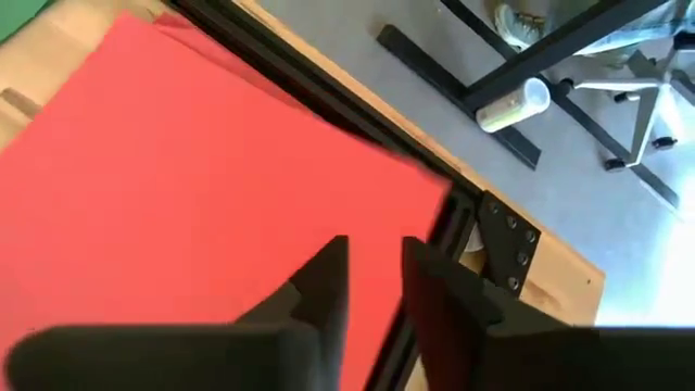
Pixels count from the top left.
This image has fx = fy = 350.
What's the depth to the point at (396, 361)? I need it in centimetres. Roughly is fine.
around 24 centimetres
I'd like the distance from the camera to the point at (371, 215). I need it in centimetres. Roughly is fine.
around 26 centimetres
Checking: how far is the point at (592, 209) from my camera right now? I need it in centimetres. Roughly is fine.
around 135 centimetres
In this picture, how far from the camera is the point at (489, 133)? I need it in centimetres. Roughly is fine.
around 123 centimetres
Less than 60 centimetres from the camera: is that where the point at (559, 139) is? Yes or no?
no
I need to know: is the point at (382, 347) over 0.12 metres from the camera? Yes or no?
yes
